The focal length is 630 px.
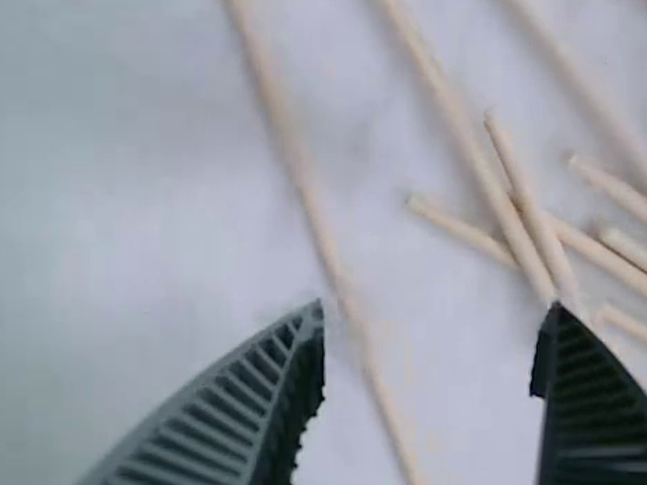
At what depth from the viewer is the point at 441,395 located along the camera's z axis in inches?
7.08

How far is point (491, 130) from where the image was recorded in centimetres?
14.2

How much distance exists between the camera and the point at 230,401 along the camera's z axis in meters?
0.105

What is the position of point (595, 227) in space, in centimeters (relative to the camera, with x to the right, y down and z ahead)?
(6.6, -0.4, 15.1)

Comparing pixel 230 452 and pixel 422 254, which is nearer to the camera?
pixel 230 452

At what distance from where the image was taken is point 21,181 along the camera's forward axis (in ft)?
0.502

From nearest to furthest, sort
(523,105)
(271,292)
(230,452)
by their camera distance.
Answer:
1. (230,452)
2. (523,105)
3. (271,292)

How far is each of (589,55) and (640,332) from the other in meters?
0.075

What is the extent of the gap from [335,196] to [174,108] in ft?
0.140

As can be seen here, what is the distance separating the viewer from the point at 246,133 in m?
0.145

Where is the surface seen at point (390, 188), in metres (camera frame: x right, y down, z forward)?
(0.016, -0.013, 0.150)

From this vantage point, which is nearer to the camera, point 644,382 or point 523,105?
point 523,105

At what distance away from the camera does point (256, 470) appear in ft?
0.305

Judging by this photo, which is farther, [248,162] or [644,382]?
[644,382]

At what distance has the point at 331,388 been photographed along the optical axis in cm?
17.9

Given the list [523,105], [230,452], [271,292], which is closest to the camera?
[230,452]

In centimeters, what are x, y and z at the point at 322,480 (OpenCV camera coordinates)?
(0.0, 7.2, 19.7)

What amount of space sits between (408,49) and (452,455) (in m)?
0.120

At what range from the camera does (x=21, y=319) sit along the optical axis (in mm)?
172

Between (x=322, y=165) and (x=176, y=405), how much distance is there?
0.067 meters

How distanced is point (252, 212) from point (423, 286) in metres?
0.048

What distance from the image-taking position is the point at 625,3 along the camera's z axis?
0.422 ft

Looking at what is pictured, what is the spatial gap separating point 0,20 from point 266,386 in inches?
3.83
